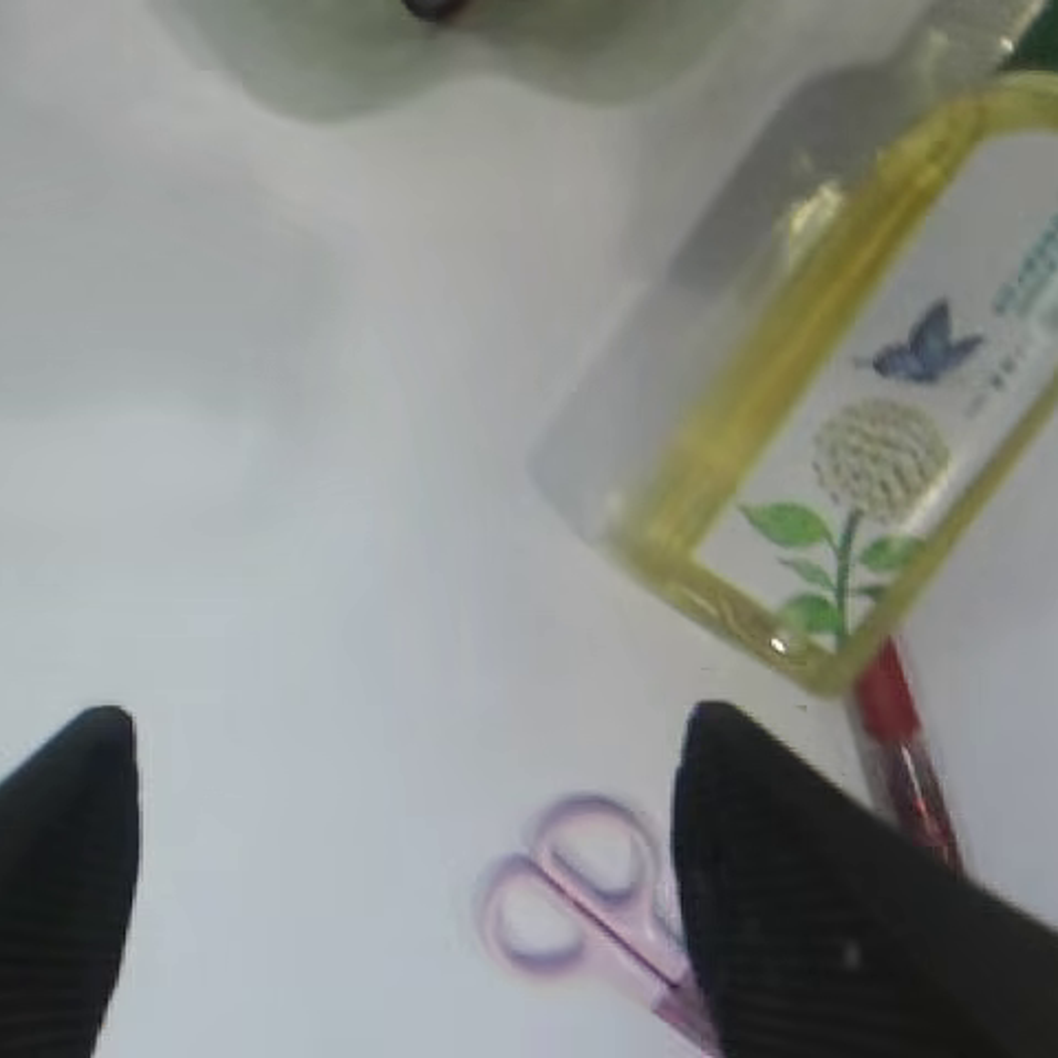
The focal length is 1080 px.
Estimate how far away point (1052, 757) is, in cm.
29.4
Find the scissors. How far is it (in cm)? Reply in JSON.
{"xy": [627, 942], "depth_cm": 29.6}
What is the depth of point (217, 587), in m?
0.293
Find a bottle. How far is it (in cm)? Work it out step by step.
Location: (895, 375)
Edge pixels: (811, 252), (1043, 421)
Size in pixels = sqrt((1043 - 811)^2 + (421 - 252)^2) = 287 px
Actual size ≈ 6.1 cm
Depth = focal length * actual size / size in pixels = 1080 * 6.1 / 287 = 23.0 cm
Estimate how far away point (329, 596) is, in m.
0.292
